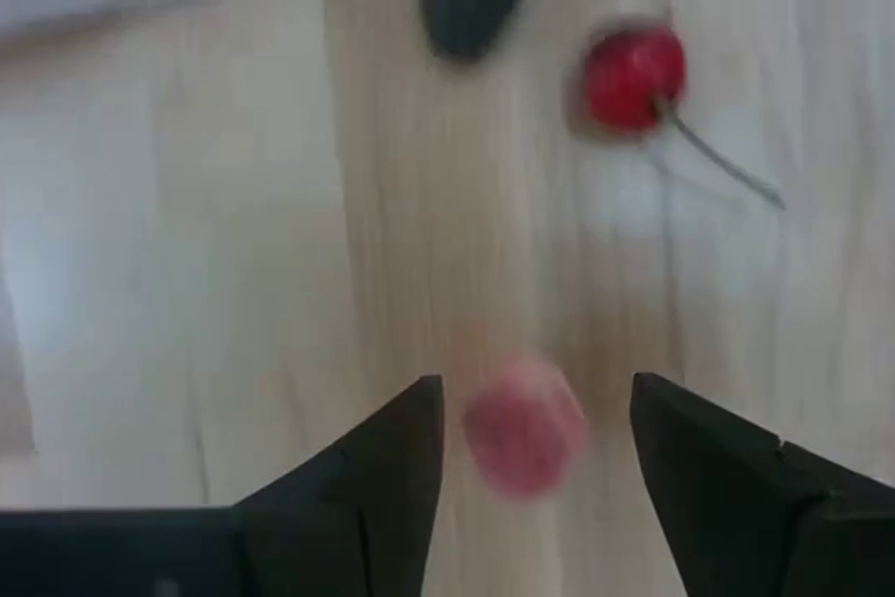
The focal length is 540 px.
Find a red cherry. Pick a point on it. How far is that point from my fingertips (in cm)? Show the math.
Where the fingertips would meet: at (538, 392), depth ≈ 10.9 cm
Red cherry: at (635, 60), depth ≈ 10.9 cm
Ahead = object depth − fingertip depth = 10.9 − 10.9 = 0.0 cm
Right of the fingertips ≈ 2.0 cm
Down from the fingertips ≈ -6.8 cm
Distance = √(ahead² + right² + down²) = √(0.0² + 2.0² + (-6.8)²) = 7.1 cm
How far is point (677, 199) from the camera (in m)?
0.128
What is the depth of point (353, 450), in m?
0.072
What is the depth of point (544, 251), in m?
0.130
